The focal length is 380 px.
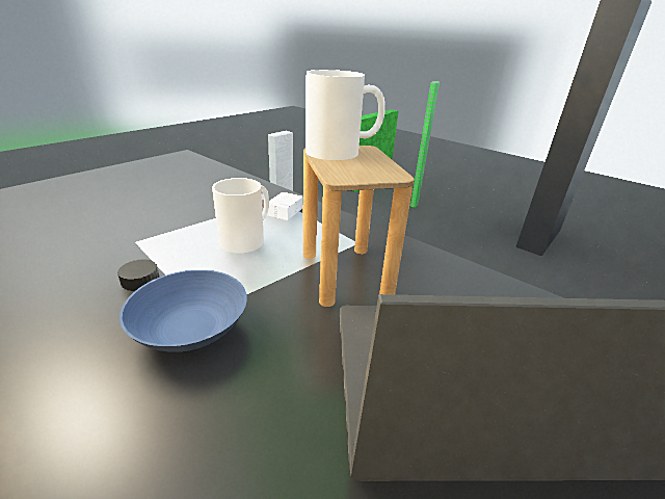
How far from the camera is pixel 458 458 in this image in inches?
12.80

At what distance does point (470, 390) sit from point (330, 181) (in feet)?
0.953

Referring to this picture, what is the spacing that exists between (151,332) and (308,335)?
201 millimetres

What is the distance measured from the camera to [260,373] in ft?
1.470

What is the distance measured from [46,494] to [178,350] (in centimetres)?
16.0

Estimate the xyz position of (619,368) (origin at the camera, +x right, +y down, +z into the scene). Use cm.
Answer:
(19.3, 8.0, 25.4)

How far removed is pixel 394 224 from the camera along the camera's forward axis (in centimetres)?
51.8

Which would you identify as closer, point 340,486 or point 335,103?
point 340,486

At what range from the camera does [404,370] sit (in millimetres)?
250

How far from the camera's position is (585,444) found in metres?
0.315

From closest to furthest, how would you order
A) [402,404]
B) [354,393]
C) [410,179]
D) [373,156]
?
[402,404] < [354,393] < [410,179] < [373,156]

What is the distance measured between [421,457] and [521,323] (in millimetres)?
169

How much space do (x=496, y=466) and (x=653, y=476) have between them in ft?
0.519

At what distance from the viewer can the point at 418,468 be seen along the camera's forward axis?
33.4cm

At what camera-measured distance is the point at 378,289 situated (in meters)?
0.602

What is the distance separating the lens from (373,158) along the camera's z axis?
0.557 metres

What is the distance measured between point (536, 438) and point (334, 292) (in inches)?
12.09

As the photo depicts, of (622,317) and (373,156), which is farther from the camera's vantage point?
(373,156)

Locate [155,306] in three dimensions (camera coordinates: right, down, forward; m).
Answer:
(-0.242, 0.077, 0.516)

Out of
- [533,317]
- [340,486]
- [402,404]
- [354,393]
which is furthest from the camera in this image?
[354,393]

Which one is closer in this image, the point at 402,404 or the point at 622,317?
the point at 622,317

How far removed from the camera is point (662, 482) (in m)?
0.359

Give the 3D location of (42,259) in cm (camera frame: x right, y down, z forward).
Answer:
(-48.4, 1.6, 63.1)
